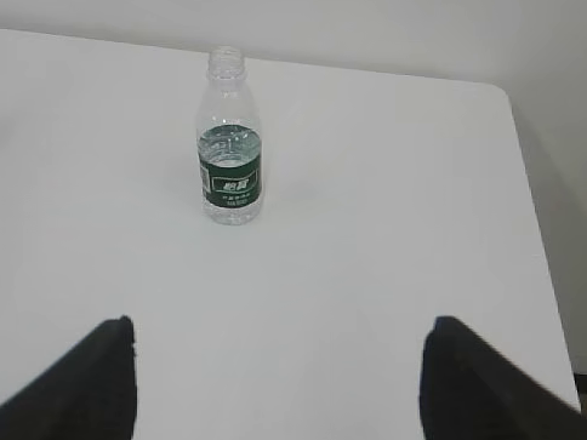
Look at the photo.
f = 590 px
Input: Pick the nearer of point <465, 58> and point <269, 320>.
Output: The closer one is point <269, 320>.
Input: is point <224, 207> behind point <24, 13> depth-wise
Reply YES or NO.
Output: NO
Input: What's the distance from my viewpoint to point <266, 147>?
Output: That's 66.9 cm.
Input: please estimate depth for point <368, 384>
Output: Point <368, 384> sits about 47.5 cm away.
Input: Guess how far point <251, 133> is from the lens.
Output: Point <251, 133> sits about 52.1 cm away.
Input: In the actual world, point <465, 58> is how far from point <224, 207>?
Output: ~39.8 cm
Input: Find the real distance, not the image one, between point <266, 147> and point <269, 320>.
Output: I'd say 23.1 cm.
